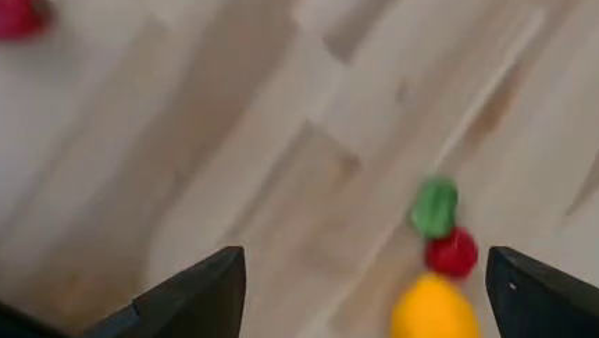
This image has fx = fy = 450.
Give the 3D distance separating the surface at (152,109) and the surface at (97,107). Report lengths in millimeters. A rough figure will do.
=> 27
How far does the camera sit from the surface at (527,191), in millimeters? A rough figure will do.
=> 301
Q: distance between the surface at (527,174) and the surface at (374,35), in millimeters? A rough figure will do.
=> 143
